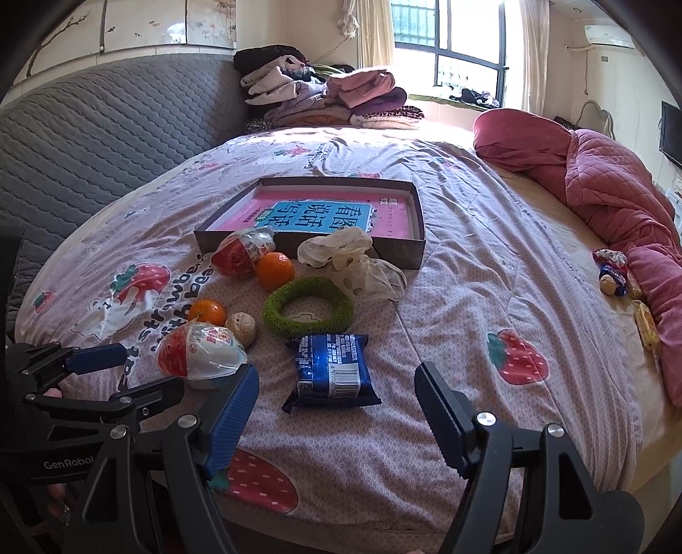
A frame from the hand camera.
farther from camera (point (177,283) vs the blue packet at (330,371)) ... point (177,283)
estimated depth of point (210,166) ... 65.4 centimetres
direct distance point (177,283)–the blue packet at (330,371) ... 22.5 centimetres
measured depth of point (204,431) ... 6.7 centimetres
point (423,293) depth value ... 25.6 centimetres
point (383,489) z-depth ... 13.5 centimetres
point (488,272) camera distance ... 27.9 centimetres
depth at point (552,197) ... 54.0 centimetres
